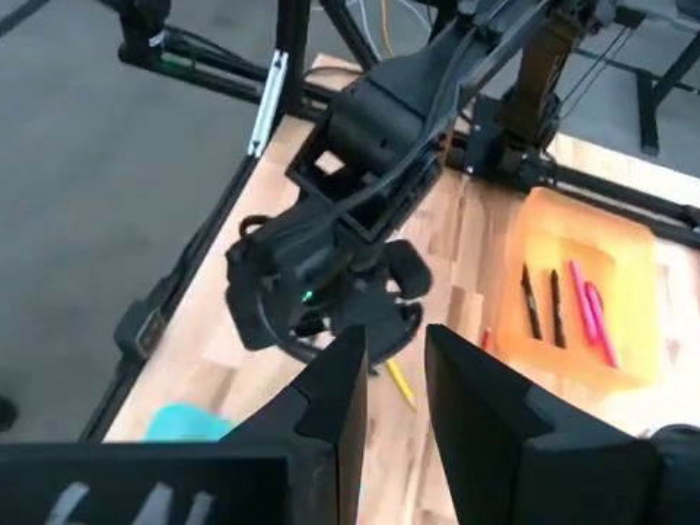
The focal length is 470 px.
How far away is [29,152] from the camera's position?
1.703 meters

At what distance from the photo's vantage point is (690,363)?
0.640 metres

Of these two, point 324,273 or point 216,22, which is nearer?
point 324,273

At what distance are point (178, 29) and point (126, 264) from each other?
3.020 ft

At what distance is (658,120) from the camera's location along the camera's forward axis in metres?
2.462

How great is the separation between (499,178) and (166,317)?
54.4 centimetres

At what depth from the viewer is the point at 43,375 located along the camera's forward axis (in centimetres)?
128.2

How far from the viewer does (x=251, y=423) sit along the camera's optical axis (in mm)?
62

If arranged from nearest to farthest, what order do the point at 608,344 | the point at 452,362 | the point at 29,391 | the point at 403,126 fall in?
the point at 452,362, the point at 403,126, the point at 608,344, the point at 29,391

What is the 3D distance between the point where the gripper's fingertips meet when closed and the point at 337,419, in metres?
0.048

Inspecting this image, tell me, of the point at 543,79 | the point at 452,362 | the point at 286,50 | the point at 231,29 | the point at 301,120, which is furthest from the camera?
the point at 231,29

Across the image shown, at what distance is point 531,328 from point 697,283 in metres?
0.319

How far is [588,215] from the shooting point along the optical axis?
2.304 ft

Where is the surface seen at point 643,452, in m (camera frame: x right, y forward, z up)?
(0.024, 0.038, -0.016)

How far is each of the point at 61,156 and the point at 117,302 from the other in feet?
2.201

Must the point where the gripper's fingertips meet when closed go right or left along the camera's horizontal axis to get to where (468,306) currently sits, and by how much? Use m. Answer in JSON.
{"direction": "right", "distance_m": 0.149}

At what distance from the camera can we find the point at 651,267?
669 millimetres

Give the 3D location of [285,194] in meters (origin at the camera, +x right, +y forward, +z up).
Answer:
(-0.094, 0.687, 0.098)

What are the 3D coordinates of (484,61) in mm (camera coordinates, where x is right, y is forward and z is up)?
(88, 306, 131)

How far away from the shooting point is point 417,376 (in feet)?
1.859

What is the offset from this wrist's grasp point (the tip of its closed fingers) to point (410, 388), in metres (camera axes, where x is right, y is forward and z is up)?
(0.060, 0.448, -0.130)

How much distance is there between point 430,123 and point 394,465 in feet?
1.227

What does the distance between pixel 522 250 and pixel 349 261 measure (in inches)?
18.00

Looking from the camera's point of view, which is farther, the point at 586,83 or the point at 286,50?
the point at 586,83

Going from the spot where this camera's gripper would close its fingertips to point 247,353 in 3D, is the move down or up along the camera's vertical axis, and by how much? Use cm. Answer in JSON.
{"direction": "down", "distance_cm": 8.6}

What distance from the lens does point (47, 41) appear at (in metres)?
2.050

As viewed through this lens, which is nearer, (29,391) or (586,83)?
(29,391)
